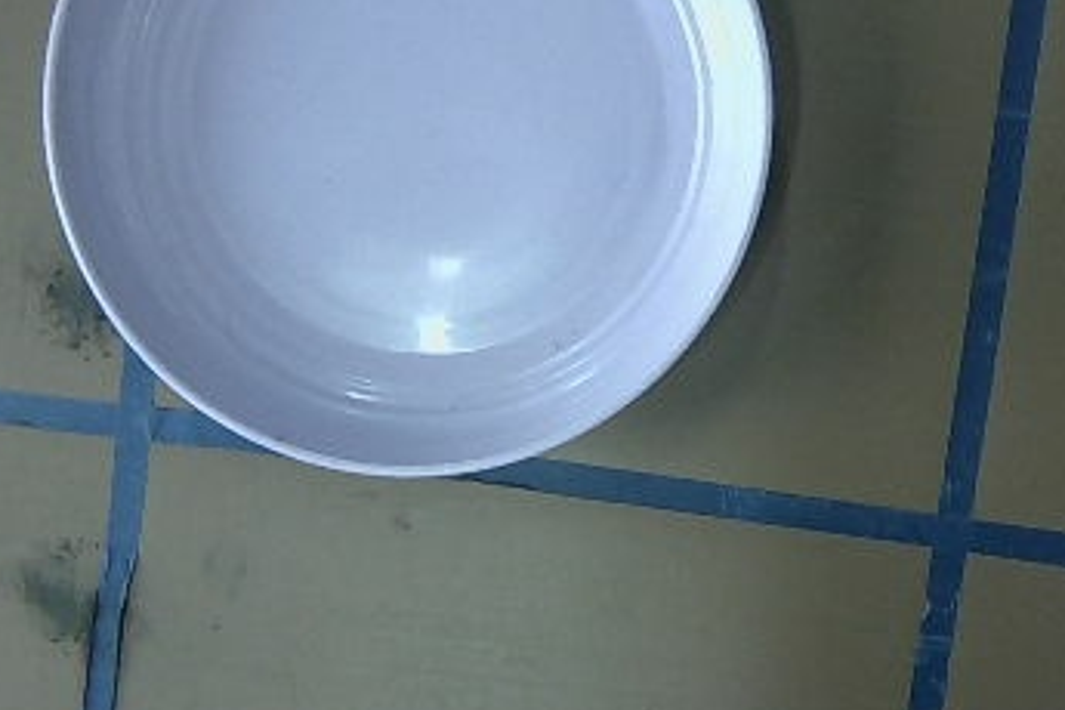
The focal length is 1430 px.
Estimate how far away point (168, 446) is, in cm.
42.2
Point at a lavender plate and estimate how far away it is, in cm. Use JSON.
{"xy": [405, 106], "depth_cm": 41.3}
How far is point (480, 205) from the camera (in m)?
0.414
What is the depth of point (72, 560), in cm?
42.5
